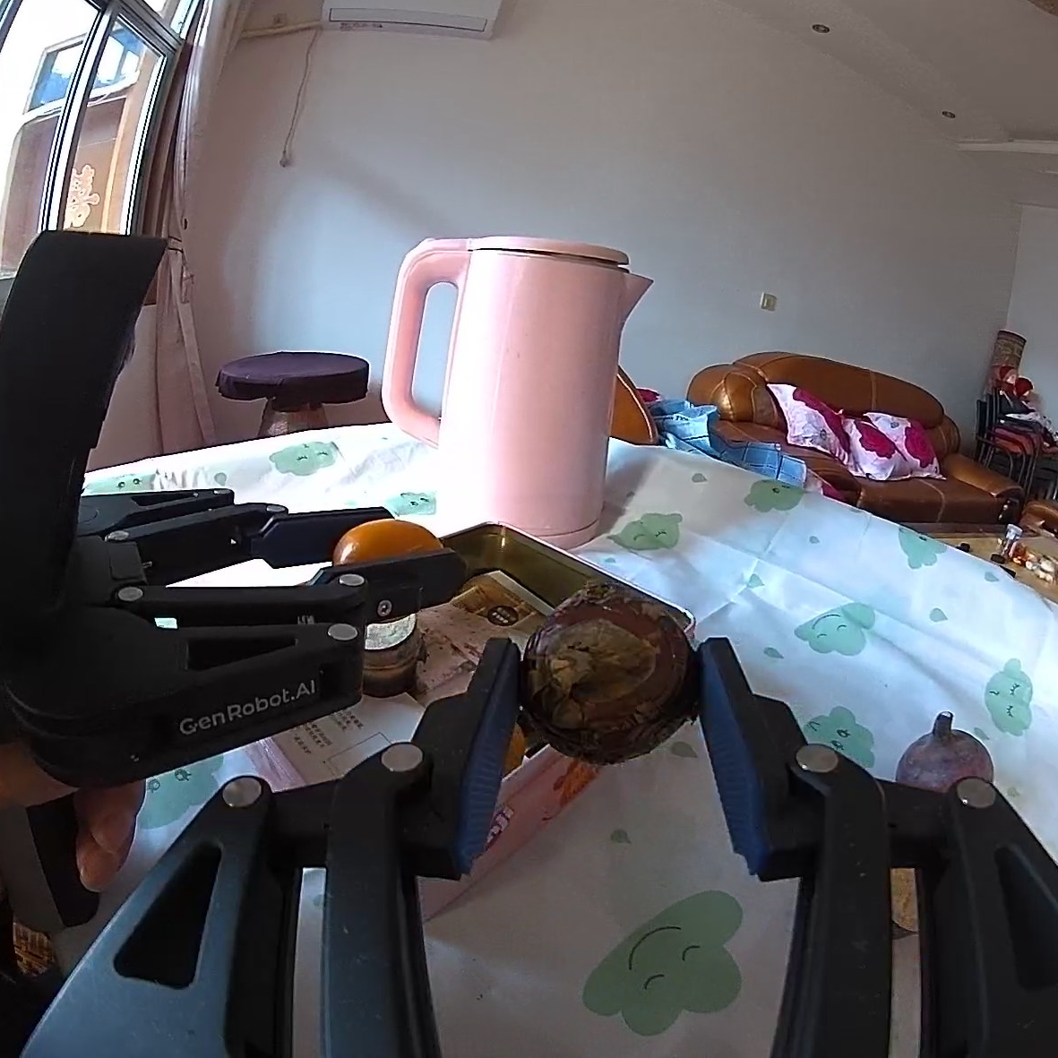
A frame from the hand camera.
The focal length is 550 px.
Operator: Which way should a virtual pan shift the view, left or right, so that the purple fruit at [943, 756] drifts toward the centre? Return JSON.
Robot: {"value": "right"}
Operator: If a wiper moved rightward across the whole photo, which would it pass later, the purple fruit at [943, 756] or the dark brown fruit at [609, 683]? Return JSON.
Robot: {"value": "the purple fruit"}
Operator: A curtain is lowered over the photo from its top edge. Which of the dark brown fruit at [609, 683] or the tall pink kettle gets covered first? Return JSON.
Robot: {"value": "the tall pink kettle"}
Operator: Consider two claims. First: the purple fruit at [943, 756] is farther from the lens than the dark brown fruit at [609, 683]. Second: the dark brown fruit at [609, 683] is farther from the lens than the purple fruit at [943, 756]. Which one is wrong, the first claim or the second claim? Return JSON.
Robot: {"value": "the second claim"}
